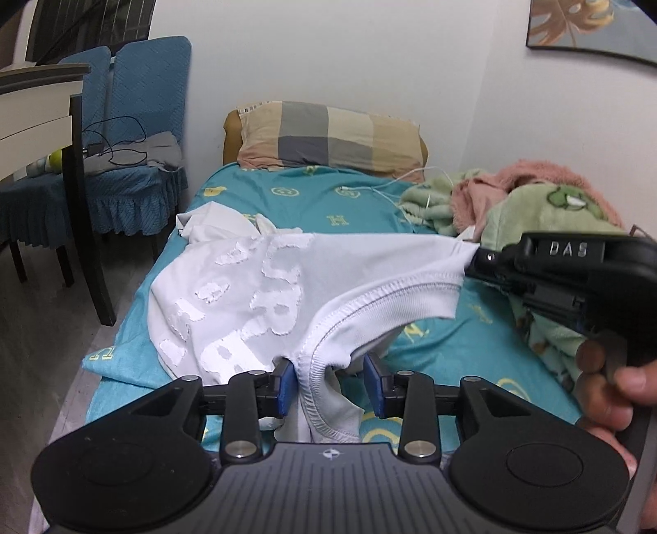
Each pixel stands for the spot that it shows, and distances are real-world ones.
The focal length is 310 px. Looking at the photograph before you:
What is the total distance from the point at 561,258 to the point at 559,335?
1.085ft

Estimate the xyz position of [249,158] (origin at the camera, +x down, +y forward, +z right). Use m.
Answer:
(-0.429, 0.942, -0.271)

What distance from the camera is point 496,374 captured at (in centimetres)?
36.3

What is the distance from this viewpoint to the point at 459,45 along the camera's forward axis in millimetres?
1019

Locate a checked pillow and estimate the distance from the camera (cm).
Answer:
(329, 136), 99.5 cm

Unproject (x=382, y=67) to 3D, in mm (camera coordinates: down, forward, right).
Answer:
(-953, 1074, 227)

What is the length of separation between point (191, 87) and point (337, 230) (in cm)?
102.0

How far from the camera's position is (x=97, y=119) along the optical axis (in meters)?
0.854

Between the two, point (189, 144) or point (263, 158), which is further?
point (189, 144)

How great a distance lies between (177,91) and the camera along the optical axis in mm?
975

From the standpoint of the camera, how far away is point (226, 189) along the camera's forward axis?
0.750 metres

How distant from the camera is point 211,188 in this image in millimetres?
773

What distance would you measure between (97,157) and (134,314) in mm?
858

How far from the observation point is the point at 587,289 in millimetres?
108

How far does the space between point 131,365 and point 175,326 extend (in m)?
0.080

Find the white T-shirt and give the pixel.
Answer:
[255, 284]

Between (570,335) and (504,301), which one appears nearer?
(570,335)

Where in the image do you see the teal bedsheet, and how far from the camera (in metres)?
[361, 193], 0.878 metres

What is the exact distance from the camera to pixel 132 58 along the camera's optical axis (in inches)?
31.96

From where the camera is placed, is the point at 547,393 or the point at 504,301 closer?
the point at 547,393
